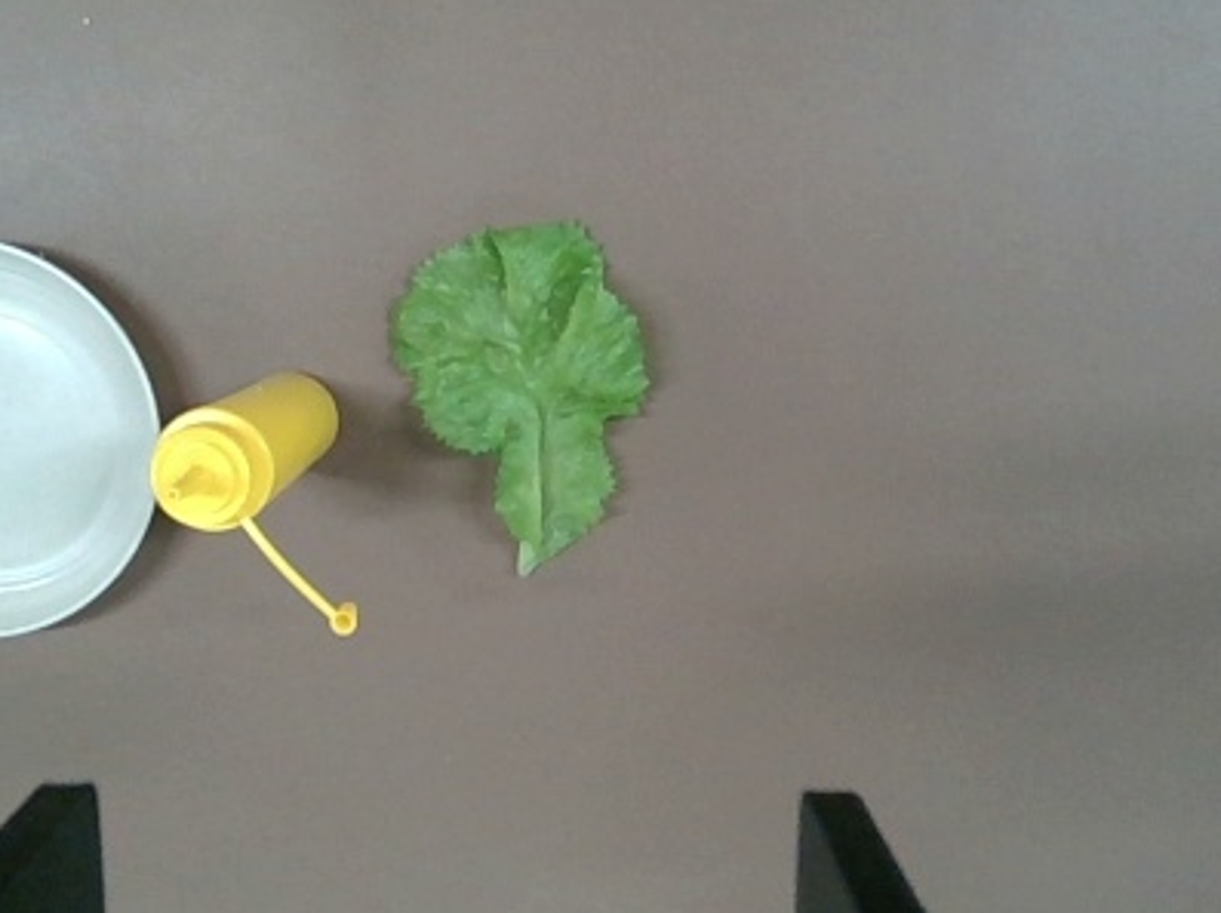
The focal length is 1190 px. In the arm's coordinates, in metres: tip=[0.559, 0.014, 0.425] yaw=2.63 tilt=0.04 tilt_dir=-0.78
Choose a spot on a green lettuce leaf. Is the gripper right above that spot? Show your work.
Green lettuce leaf: at (521, 358)
Where the gripper would land: (545, 421)
Gap right in the image ~ -0.010 m
Gap up in the image ~ 0.031 m
Image right, in the arm's axes = (cos(yaw), sin(yaw)) = (cos(2.63), sin(2.63)) = (-0.872, 0.490)
Image up, in the arm's axes = (-sin(yaw), cos(yaw)) = (-0.490, -0.872)
Move = gap right * image right + gap up * image up = -0.010 * (-0.872, 0.490) + 0.031 * (-0.490, -0.872) = (-0.006, -0.032) m
New position = tip + move = (0.559, 0.014) + (-0.006, -0.032) = (0.553, -0.018) m
Distance to move = sqrt((-0.006)**2 + (-0.032)**2) = 0.033 m
Lined up (within 0.02 m)? 0.033 >= 0.02, so no
